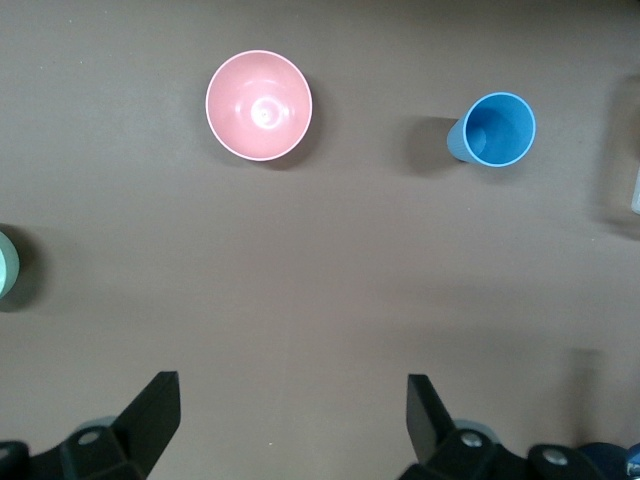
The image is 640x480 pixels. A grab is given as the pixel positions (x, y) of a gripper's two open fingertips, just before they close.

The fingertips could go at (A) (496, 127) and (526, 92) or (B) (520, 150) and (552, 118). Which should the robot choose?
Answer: A

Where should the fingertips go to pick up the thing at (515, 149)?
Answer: [[478, 97], [499, 169]]

